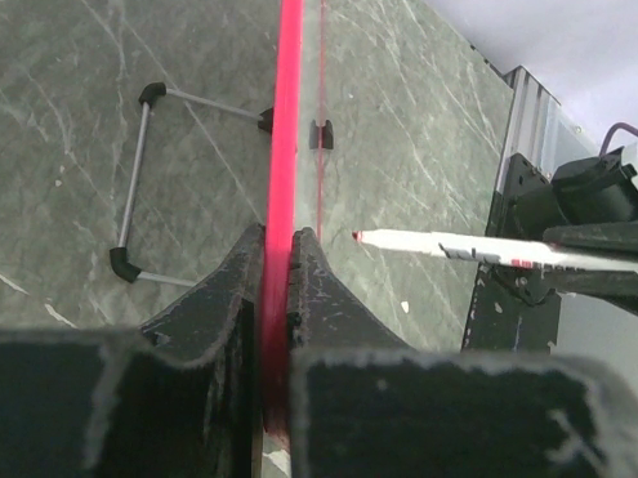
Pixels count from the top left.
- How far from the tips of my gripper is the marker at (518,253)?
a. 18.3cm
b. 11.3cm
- b. 11.3cm
